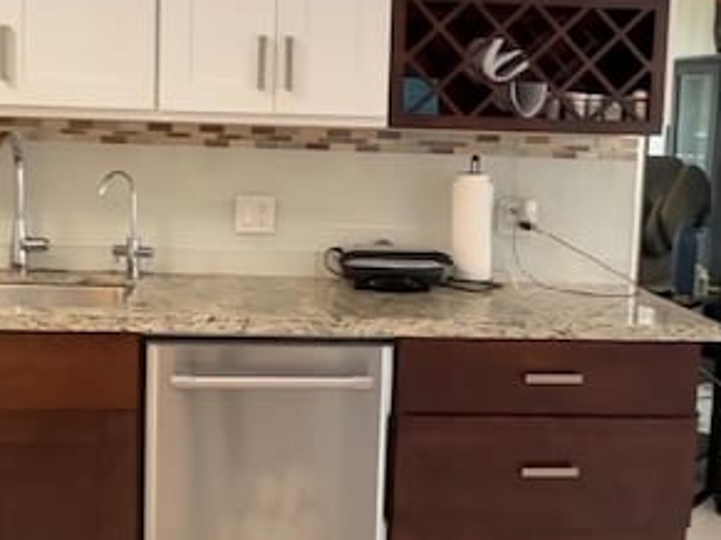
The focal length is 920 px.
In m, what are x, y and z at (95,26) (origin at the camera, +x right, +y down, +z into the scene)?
(-0.67, -0.61, 2.23)

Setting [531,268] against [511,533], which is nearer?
[511,533]

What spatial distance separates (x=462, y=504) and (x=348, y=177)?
989 millimetres

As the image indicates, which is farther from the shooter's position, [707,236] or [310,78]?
[707,236]

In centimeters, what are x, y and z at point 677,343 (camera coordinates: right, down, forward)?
(74, 17, 221)

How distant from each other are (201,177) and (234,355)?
0.75 m

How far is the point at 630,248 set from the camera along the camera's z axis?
112 inches

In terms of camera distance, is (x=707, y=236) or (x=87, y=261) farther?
(x=707, y=236)

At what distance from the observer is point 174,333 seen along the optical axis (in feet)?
6.67

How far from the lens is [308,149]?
8.70 feet

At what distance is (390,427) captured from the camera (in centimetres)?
216

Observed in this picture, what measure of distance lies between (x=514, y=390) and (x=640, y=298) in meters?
0.63

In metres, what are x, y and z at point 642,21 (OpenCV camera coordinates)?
(0.74, -0.66, 2.45)

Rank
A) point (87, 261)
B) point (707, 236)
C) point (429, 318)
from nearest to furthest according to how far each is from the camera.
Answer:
point (429, 318), point (87, 261), point (707, 236)

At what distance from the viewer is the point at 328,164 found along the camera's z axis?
2669mm

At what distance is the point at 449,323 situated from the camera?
2.14 meters

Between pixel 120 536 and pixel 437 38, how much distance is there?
146 centimetres

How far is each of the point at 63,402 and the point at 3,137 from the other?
2.63ft

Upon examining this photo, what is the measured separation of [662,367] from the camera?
222 centimetres

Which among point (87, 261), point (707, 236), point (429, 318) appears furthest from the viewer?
point (707, 236)

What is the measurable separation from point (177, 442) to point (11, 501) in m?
0.40

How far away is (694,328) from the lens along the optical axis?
2.22 m

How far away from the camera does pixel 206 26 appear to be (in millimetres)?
2275
